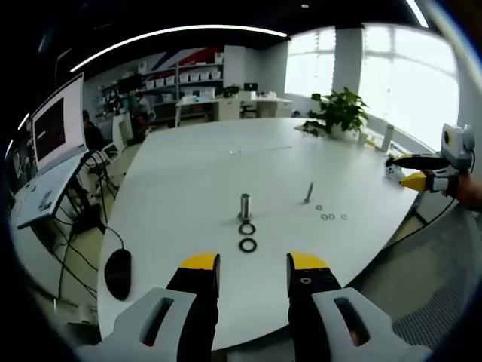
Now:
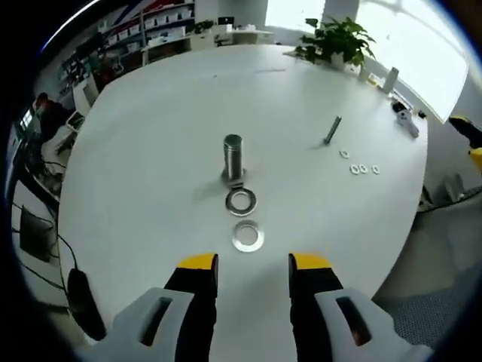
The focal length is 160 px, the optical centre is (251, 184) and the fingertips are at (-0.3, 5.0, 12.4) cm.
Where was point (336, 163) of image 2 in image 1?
[312, 213]
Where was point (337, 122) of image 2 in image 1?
[311, 187]
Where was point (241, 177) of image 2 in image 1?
[248, 217]
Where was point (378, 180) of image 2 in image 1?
[344, 224]
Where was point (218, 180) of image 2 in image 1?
[235, 217]
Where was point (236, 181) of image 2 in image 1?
[245, 219]
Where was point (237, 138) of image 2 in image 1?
[248, 195]
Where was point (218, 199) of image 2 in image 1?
[234, 227]
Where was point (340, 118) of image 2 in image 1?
[312, 184]
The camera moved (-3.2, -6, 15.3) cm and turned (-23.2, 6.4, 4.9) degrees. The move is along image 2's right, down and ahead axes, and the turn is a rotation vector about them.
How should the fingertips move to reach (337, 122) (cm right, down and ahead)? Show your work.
Same point in image 1: (311, 187)
Lens distortion: too large to triangulate
Depth ≈ 21.1 cm
Right of the camera ≈ 13.4 cm
Down from the camera ≈ -9.6 cm
Offset = (right, down, depth) - fingertips = (13.4, -9.6, 21.1) - (-0.3, 5.0, 12.4) = (13.7, -14.6, 8.7) cm
Between the fingers? no
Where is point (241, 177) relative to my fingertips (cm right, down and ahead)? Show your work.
Same point in image 1: (248, 217)
Lens distortion: small
Without the rotation = (248, 217) rotated by (23.2, -6.4, -4.9) degrees = (230, 152)
Parallax in y = 152 - 177 = -25 px
Pixels from centre = 152 - 184 = -32 px
Depth = (focal length · move down - pixels from centre · move ahead) / parallax = (160 · (-6) - (-32) · 15.3) / (-25) = (-960 - (-489.6)) / (-25) = -470.4 / (-25) = 18.8 cm
Right of the camera = (x - centre x) · depth / focal length = (241 - 251) · 18.8 / 160 = -1.2 cm
Down from the camera = (y - centre y) · depth / focal length = (177 - 184) · 18.8 / 160 = -0.8 cm
Offset = (right, down, depth) - fingertips = (-1.2, -0.8, 18.8) - (-0.3, 5.0, 12.4) = (-0.9, -5.8, 6.4) cm
Between the fingers? no
